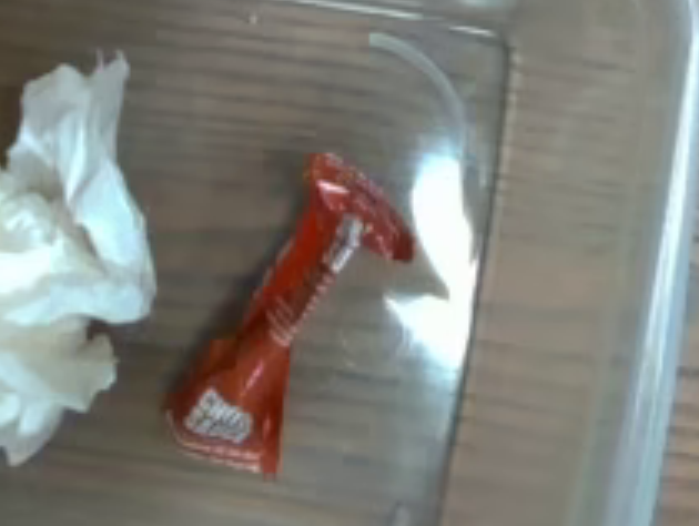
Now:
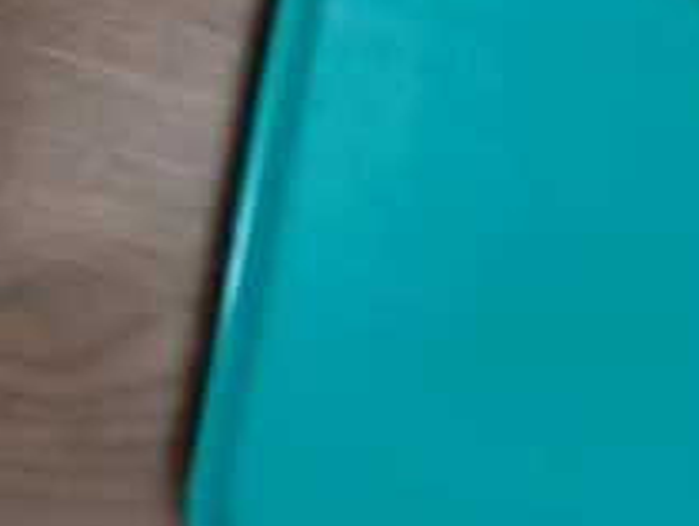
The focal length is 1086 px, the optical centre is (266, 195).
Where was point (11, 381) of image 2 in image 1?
out of view
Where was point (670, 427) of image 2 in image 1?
out of view
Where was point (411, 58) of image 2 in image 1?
out of view
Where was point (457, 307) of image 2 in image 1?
out of view
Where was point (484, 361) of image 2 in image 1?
out of view
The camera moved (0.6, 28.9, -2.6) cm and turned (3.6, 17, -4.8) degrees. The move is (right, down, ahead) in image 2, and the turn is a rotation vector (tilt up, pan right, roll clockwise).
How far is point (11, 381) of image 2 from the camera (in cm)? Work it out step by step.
Same point in image 1: out of view, so can't triangulate
Depth ~ 30.4 cm
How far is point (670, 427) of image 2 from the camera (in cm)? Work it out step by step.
Same point in image 1: out of view, so can't triangulate
Depth ~ 35.2 cm
